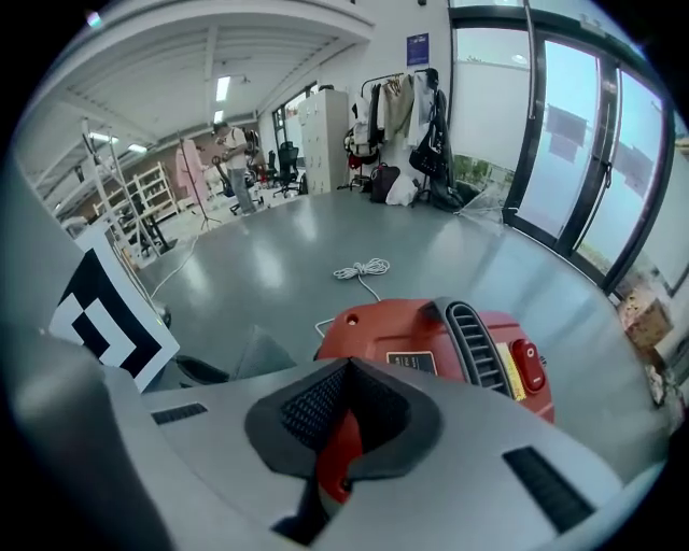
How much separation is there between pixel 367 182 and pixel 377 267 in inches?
67.13

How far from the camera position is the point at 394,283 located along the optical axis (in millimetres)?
755

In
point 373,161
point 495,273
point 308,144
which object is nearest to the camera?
point 495,273

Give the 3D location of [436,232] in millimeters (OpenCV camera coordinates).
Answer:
(676, -358, 1154)

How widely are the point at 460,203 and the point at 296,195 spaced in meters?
2.95

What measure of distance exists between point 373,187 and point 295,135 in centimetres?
348.3

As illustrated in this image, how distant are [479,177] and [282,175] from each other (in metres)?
3.24

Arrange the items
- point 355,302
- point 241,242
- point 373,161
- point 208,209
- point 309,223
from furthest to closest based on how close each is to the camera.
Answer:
point 208,209 → point 373,161 → point 309,223 → point 241,242 → point 355,302

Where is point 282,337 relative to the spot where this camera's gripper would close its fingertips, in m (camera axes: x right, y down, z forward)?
(-0.235, 0.159, 0.441)

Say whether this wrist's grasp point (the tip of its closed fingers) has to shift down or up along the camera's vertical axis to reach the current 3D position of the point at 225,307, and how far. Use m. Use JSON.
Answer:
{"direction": "down", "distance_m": 0.077}

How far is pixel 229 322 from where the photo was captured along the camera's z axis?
58.1 centimetres

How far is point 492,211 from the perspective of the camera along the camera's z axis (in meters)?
1.25

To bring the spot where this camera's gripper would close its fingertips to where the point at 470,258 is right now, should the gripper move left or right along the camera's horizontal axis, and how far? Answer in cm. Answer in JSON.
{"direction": "right", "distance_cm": 79.5}

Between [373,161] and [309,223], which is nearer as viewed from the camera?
[309,223]

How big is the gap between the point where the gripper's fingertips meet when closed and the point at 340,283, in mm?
651

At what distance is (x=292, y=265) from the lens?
0.86 meters

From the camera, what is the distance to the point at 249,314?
2.019 ft

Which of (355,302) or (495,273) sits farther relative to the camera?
(495,273)

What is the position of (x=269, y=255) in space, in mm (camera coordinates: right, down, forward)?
(-491, -144, 938)

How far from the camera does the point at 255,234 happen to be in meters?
1.17

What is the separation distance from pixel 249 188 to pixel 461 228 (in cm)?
322.0

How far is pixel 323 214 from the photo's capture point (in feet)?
4.64

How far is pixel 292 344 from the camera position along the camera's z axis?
1.734ft

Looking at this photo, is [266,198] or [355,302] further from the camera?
[266,198]

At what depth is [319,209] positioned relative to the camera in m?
1.53

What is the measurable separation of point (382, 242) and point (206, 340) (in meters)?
1.07

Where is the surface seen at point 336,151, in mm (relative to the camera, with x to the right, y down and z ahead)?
(-199, -1950, 2105)
